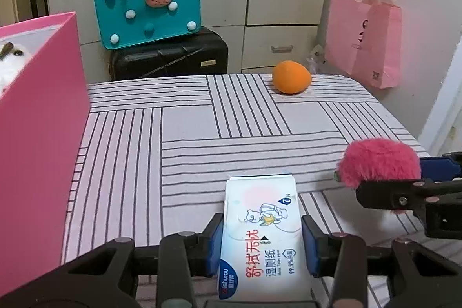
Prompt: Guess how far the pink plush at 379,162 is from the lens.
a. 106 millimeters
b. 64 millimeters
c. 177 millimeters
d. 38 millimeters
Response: c

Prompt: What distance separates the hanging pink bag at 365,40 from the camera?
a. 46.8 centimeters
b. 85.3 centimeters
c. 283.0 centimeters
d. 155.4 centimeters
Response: b

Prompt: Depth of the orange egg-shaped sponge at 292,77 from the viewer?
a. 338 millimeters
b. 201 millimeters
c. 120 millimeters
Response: a

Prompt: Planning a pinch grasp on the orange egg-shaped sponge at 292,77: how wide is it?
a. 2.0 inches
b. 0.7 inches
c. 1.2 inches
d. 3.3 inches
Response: a

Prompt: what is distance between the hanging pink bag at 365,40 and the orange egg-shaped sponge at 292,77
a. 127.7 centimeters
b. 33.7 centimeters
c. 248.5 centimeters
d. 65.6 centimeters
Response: d

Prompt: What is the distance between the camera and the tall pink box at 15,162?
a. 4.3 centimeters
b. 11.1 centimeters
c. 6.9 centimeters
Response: b

